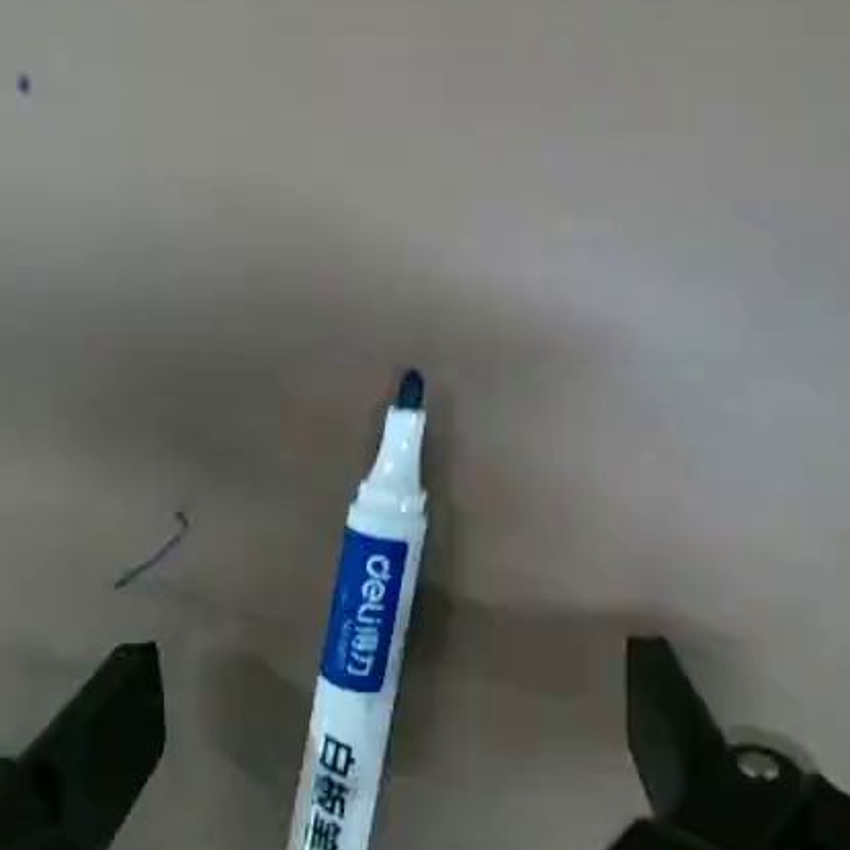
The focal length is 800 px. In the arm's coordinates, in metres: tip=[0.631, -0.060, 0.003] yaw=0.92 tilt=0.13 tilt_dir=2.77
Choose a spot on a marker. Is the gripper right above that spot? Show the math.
Marker: at (369, 599)
Where the gripper would land: (401, 645)
Offset right in the image ≈ -0.004 m
Offset up in the image ≈ 0.013 m
Image right, in the arm's axes = (cos(yaw), sin(yaw)) = (cos(0.92), sin(0.92)) = (0.606, 0.796)
Image up, in the arm's axes = (-sin(yaw), cos(yaw)) = (-0.796, 0.606)
Move = offset right * image right + offset up * image up = -0.004 * (0.606, 0.796) + 0.013 * (-0.796, 0.606) = (-0.013, 0.005) m
Target = tip + move = (0.631, -0.060) + (-0.013, 0.005) = (0.618, -0.055) m
Distance to move = sqrt((-0.013)^2 + 0.005^2) = 0.014 m
Lined up (within 0.02 m)? 0.014 < 0.02, so yes
